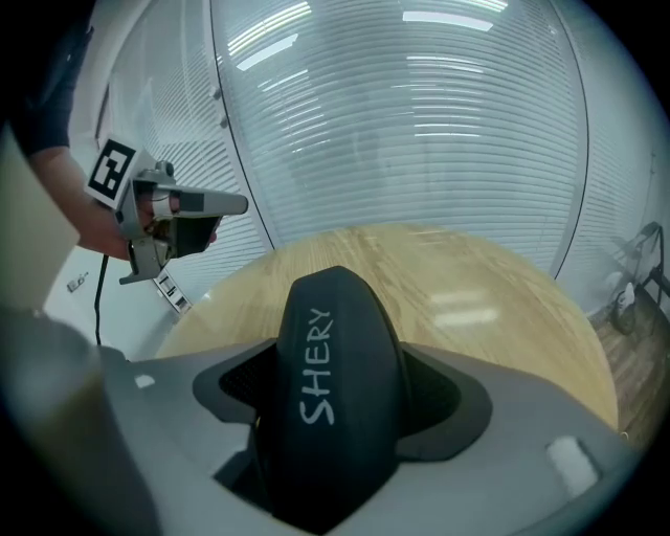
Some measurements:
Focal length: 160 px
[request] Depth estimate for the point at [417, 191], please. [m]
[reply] Maybe 0.309 metres.
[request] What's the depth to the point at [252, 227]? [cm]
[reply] 47.1 centimetres, roughly.
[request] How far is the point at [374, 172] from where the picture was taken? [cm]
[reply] It's roughly 31.0 centimetres from the lens.
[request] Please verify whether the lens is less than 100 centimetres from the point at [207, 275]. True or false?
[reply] true
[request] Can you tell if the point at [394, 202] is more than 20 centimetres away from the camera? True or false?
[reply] true
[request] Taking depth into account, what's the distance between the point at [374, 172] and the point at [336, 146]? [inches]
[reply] Around 4.0 inches.
